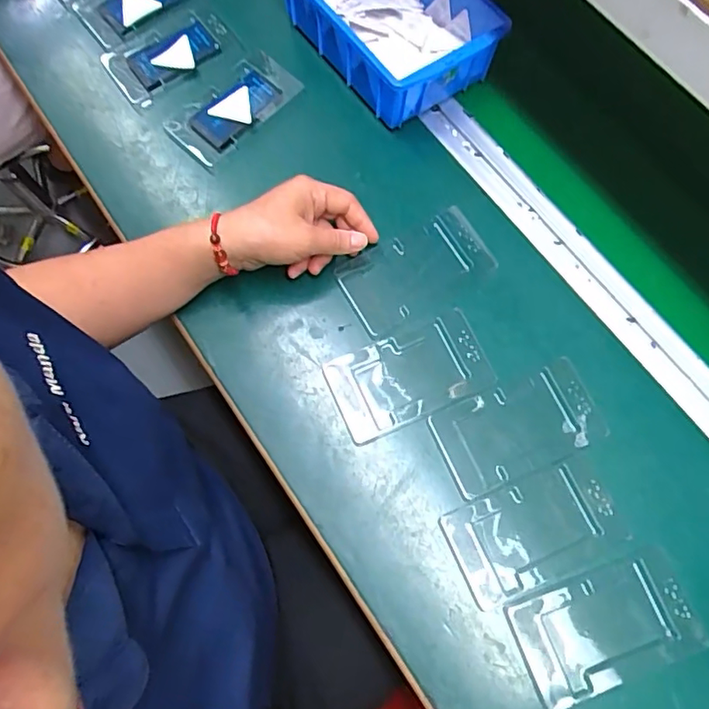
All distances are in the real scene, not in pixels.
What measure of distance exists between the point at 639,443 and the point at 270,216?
343 mm

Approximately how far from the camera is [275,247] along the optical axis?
44.2cm

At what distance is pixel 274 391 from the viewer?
0.470 meters

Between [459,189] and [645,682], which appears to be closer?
[645,682]

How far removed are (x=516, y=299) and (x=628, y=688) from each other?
0.303 m

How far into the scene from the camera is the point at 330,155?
54.0cm

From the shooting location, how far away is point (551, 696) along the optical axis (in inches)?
15.66

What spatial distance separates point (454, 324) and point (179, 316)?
239 mm

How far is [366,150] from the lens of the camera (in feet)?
1.774

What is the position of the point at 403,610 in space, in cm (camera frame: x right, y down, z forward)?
(3.7, 19.0, 41.9)

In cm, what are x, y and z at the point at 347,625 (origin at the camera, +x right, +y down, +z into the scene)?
(-0.7, 26.4, 55.0)

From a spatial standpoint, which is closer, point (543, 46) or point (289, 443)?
point (289, 443)

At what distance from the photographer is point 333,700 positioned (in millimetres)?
515

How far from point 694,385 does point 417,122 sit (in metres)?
0.343

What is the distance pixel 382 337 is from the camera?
1.567 ft

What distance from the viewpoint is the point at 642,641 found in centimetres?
40.5

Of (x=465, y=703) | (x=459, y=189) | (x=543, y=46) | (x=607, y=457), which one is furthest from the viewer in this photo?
(x=543, y=46)

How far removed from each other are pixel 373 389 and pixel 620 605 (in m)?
0.243

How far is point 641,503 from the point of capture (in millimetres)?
435

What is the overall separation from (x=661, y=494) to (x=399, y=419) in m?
0.210

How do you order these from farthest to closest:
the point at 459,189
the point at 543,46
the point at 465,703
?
the point at 543,46 > the point at 459,189 > the point at 465,703

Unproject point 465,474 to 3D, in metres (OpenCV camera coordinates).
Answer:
(0.088, 0.095, 0.447)

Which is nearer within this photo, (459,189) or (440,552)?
(440,552)
